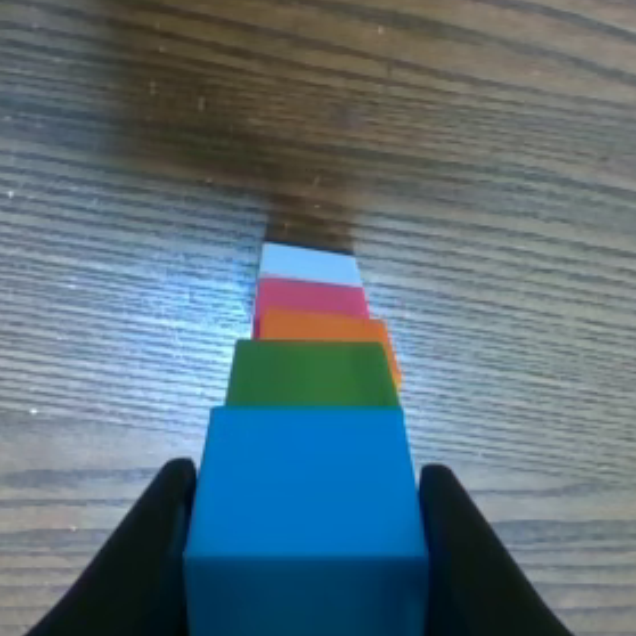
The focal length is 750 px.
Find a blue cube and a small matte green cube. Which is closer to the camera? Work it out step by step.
Blue cube: pixel (308, 545), depth ≈ 8.3 cm
Small matte green cube: pixel (288, 372), depth ≈ 11.7 cm
Depths: 8.3 < 11.7
Closer to the camera: blue cube
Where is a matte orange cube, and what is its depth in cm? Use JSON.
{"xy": [288, 318], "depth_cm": 14.4}
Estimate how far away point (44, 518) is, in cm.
23.0
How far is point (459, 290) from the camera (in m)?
0.209
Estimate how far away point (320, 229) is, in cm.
20.4
